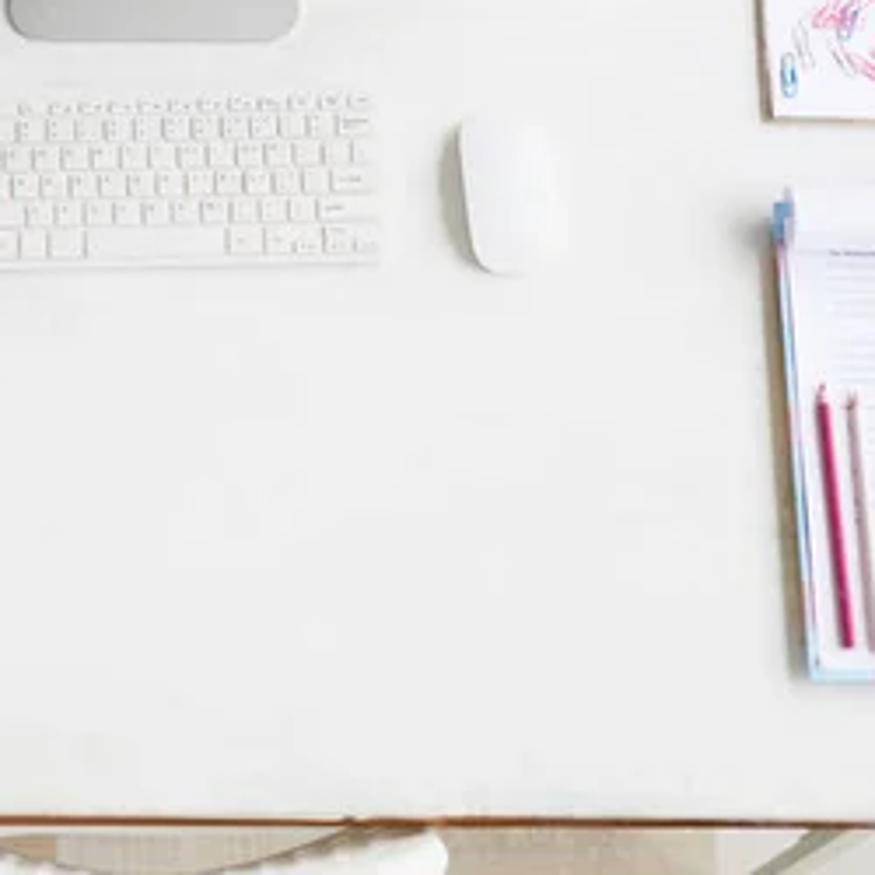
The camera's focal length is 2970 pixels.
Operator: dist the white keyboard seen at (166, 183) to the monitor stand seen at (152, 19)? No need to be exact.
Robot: 0.1 m
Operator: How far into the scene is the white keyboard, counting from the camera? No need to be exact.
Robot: 2.0 m
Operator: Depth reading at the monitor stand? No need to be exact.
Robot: 2.0 m
